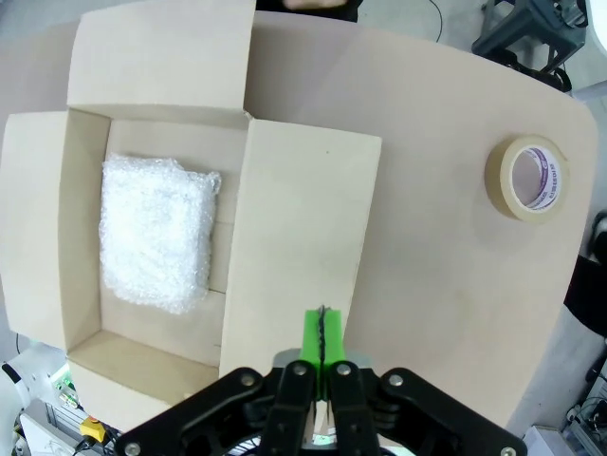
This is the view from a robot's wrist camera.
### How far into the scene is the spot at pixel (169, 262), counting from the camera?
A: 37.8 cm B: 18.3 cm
A

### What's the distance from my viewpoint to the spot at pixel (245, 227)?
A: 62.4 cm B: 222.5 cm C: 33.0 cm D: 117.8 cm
C

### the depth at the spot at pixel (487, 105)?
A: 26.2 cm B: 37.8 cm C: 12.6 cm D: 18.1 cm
B

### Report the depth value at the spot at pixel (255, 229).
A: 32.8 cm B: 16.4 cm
A

